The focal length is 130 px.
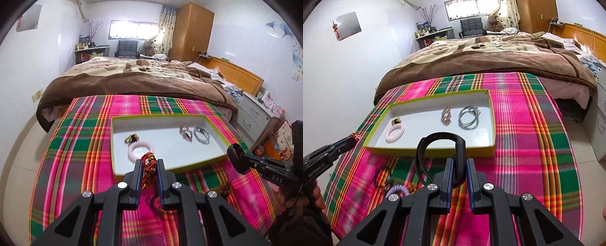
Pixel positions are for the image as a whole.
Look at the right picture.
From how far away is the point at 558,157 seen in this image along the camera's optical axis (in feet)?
0.486

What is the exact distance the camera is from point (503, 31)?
1.854m

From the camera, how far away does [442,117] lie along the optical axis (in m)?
0.276

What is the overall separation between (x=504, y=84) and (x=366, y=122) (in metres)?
0.471

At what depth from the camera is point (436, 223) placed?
0.131 meters

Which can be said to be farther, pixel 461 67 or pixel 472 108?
pixel 461 67

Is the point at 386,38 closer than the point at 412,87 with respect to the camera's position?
No

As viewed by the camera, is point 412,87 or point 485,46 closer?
point 412,87

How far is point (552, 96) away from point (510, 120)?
635 mm

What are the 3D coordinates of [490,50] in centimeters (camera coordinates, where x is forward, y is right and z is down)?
(81.6, 26.7, -55.3)

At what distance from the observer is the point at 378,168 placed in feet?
0.728

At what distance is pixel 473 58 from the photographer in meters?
0.734

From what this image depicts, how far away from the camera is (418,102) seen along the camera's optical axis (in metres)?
0.319

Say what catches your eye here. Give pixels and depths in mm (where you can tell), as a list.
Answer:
- black band (439, 155)
- tray (429, 152): 197 mm
- lilac coil (397, 190): 175 mm

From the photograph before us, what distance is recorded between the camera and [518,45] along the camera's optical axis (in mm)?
844

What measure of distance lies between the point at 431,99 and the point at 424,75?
0.525 metres

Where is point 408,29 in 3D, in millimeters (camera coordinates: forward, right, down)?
(1948, -954, -1962)

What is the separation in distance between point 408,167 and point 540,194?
0.221 meters
